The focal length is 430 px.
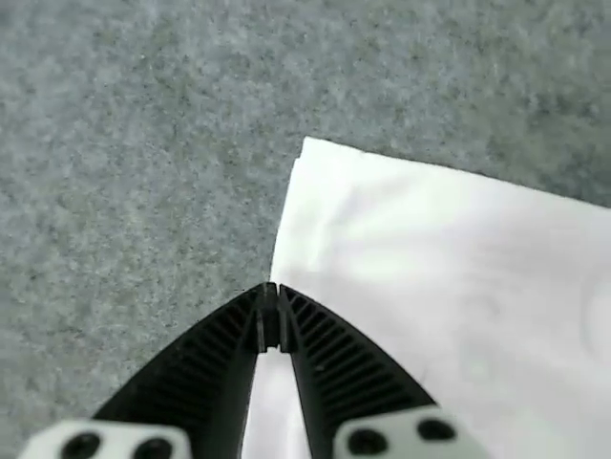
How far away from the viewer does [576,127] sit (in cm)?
13.3

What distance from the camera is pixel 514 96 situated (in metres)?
0.133

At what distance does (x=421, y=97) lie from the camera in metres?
0.135

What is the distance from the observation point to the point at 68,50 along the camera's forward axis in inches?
5.59

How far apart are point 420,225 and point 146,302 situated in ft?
0.304

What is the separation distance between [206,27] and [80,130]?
0.053 m

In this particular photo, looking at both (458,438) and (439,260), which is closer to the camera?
(458,438)

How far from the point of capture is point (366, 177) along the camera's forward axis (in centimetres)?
13.5

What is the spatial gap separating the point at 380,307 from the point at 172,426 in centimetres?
7.4

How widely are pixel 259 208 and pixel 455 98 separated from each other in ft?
0.230

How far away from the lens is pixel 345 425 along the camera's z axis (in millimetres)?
75

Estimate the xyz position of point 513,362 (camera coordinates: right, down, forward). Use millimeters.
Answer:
(66, 42, 131)

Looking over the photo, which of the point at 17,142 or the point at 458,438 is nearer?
the point at 458,438

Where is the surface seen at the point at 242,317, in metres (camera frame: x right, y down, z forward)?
(-0.013, 0.024, 0.112)

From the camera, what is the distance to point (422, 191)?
0.441 ft

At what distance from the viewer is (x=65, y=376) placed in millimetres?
149

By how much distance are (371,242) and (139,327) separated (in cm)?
8.2

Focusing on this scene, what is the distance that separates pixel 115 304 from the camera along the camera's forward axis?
14.6 cm

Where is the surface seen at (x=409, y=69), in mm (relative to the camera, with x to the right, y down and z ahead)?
(36, -48, 135)

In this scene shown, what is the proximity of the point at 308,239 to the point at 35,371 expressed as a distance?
0.105 meters

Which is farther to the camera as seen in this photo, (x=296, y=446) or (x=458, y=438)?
(x=296, y=446)
